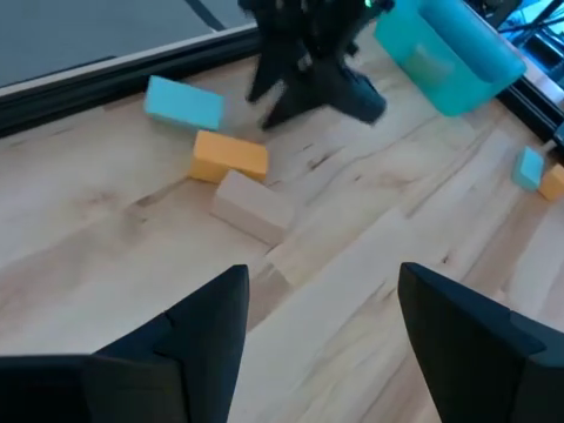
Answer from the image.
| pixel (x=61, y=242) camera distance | 26.4 centimeters. |
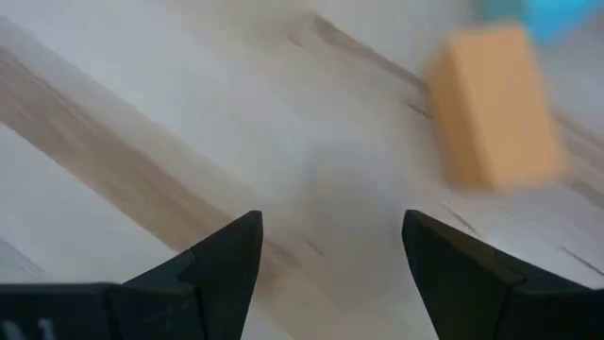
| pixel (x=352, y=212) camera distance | 13.7 centimeters. |
